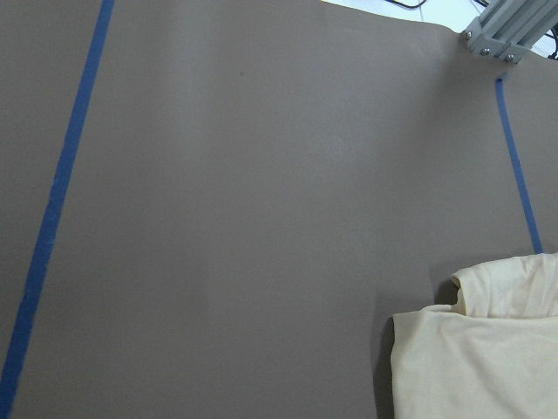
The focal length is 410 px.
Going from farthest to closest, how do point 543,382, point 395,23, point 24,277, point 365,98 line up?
point 395,23
point 365,98
point 543,382
point 24,277

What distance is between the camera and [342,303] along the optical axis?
29.9cm

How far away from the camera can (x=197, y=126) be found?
12.73 inches

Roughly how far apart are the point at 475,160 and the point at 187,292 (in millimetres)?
294

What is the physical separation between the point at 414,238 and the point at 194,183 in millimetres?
184

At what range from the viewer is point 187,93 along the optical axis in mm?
332

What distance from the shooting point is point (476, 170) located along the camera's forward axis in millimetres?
384

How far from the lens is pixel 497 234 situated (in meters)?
0.361

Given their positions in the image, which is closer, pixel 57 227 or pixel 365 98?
pixel 57 227

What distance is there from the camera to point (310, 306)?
0.292 m

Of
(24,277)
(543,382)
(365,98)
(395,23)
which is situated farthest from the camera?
(395,23)

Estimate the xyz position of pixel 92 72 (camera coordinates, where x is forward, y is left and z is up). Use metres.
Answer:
(0.317, 0.146, 0.109)

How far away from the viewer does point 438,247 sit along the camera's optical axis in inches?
13.38

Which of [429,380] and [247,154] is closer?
[429,380]

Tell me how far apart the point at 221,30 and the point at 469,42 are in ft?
0.898

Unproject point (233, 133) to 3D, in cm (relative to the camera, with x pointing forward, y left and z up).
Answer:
(32.9, 3.7, 6.3)

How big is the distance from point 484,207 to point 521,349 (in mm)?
124

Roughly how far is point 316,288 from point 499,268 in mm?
160

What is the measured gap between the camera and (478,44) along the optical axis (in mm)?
435

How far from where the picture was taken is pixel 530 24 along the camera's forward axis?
41.1cm

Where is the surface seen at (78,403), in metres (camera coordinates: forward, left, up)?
(0.234, 0.116, -0.111)

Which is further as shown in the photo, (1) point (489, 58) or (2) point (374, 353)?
(1) point (489, 58)

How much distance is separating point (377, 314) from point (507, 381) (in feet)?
0.360
